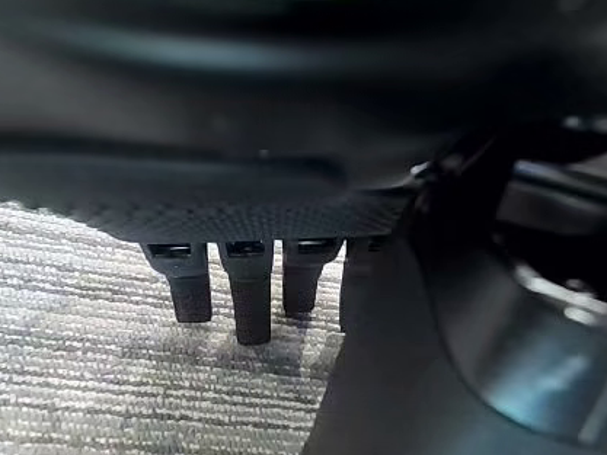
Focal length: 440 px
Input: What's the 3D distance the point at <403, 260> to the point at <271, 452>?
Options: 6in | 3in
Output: 6in
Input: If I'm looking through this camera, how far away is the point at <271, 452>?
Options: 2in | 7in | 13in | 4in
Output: 7in
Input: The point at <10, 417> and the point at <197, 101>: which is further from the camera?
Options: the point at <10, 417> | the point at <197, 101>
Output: the point at <10, 417>
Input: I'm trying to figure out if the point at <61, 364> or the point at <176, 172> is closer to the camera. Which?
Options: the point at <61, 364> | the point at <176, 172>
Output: the point at <176, 172>
